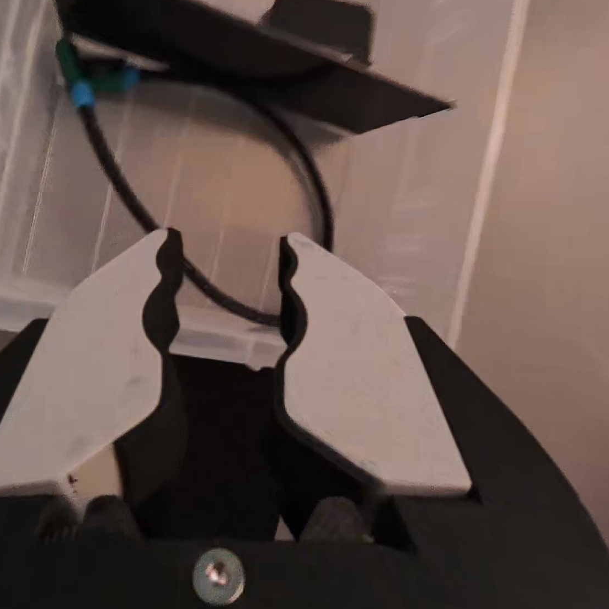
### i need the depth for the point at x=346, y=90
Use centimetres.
22.7 centimetres

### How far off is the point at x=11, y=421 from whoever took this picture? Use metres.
0.067 metres

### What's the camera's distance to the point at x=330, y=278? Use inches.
4.2 inches

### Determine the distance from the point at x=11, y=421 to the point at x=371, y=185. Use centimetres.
24.3 centimetres

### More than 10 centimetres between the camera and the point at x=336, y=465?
No

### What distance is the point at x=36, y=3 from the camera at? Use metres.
0.156 metres

